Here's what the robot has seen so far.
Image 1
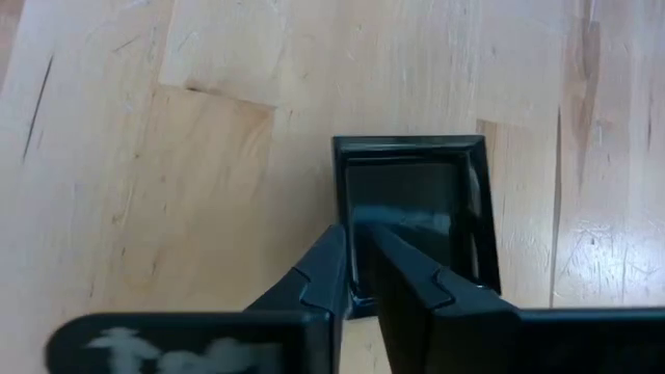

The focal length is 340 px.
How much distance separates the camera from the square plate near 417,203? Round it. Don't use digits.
Thirteen centimetres
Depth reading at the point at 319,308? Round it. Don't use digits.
Six centimetres
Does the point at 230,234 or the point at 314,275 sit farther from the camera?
The point at 230,234
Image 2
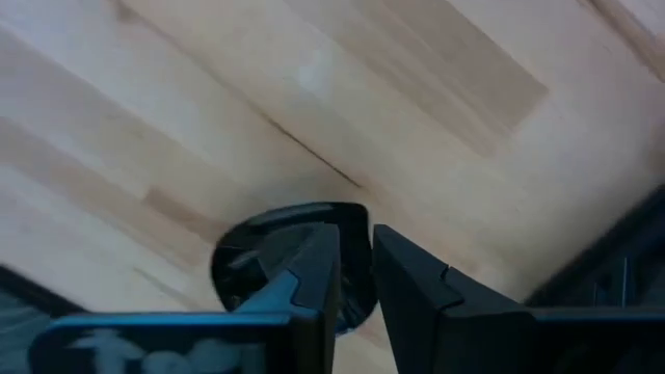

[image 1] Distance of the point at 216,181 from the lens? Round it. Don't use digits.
Twelve centimetres
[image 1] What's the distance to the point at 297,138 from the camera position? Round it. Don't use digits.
Thirteen centimetres
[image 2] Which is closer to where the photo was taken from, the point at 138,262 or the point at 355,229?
The point at 355,229
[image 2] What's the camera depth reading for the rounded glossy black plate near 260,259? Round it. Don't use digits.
Eighteen centimetres
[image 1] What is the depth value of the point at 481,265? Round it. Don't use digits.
Thirteen centimetres
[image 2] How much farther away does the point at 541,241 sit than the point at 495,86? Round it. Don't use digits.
Three centimetres
